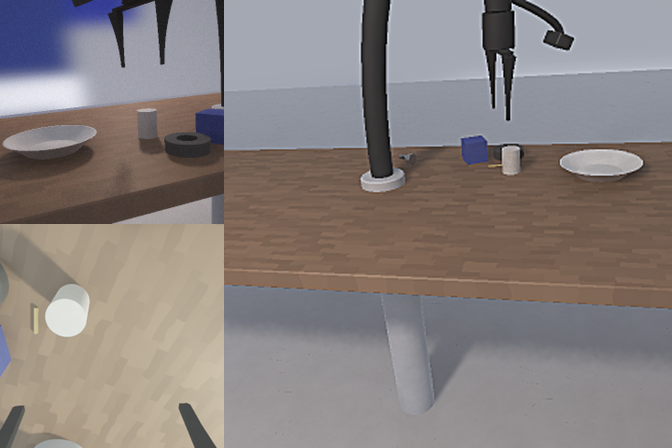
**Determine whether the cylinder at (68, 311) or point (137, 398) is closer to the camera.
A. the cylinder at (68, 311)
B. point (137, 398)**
A

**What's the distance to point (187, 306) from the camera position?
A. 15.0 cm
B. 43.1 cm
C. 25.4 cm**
C

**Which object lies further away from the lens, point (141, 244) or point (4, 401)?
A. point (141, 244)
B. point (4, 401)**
B

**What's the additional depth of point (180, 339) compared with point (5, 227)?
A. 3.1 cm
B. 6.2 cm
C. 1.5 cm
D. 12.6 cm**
B

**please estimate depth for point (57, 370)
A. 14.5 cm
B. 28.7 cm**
B

